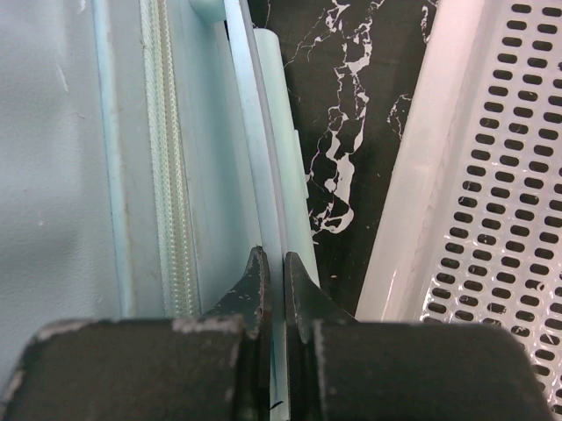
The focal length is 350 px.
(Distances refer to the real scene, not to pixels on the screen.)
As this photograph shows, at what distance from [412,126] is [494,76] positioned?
0.176 feet

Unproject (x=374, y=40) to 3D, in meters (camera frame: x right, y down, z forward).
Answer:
(0.057, -0.110, 0.216)

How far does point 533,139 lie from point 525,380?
0.704 ft

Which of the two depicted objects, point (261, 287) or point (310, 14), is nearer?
point (261, 287)

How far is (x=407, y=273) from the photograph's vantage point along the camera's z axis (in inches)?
8.31

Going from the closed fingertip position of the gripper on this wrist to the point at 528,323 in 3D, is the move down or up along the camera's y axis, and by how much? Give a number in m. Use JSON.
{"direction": "down", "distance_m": 0.045}

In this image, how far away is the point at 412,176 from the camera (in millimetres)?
209

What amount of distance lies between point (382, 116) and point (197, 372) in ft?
0.683

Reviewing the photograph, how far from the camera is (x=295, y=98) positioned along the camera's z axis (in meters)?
0.227

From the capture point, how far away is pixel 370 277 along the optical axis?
214 millimetres

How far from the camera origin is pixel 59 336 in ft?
0.107

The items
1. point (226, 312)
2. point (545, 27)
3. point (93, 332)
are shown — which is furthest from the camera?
point (545, 27)

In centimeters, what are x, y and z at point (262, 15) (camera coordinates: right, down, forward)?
(-1.4, -13.4, 22.9)

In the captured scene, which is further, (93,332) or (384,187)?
(384,187)

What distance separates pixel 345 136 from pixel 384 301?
4.20 inches

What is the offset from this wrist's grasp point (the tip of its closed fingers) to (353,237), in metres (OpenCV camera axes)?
(0.046, -0.004, 0.074)

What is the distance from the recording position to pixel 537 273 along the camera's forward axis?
0.650 ft

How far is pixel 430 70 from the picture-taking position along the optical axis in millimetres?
206

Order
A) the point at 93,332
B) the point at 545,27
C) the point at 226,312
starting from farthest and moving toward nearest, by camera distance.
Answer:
the point at 545,27 → the point at 226,312 → the point at 93,332

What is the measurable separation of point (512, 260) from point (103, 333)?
0.743 ft

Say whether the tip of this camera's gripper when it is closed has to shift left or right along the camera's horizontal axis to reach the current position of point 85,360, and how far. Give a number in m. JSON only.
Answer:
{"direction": "left", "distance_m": 0.016}

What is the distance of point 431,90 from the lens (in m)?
0.205

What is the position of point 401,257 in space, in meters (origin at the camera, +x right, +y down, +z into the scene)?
(0.072, 0.026, 0.210)

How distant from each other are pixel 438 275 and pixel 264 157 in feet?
0.449

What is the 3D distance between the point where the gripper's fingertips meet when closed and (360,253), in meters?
0.089

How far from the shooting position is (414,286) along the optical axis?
0.696ft

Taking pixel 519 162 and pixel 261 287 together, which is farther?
pixel 519 162
